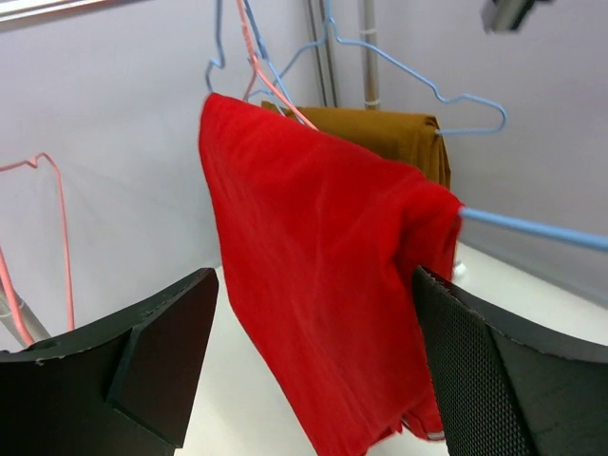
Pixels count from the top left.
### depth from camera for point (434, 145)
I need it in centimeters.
46.7 centimeters

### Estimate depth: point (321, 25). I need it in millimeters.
673 millimeters

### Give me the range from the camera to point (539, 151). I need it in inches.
20.3 inches

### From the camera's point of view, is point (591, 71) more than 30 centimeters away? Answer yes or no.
Yes

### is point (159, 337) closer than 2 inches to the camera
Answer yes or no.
No

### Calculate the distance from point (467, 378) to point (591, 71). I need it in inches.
19.3 inches

